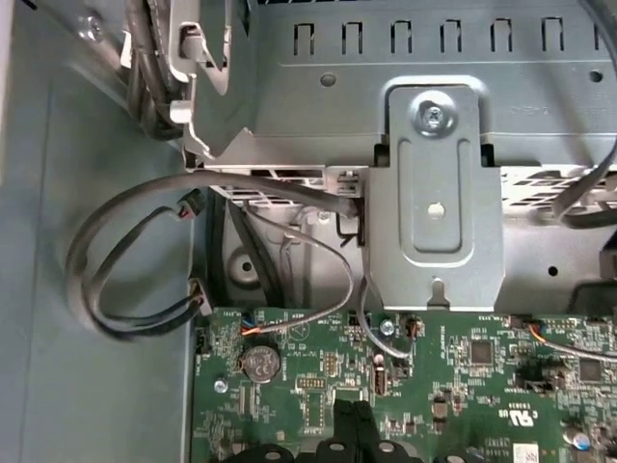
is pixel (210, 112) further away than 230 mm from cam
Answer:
nope
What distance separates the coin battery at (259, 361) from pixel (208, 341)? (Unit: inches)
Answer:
roughly 1.3 in
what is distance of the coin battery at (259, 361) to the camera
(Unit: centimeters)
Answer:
roughly 21.1 cm
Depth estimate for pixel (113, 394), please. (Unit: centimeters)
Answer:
roughly 14.2 cm
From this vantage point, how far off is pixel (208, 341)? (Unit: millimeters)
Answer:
roughly 218 mm
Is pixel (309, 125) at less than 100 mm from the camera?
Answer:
nope
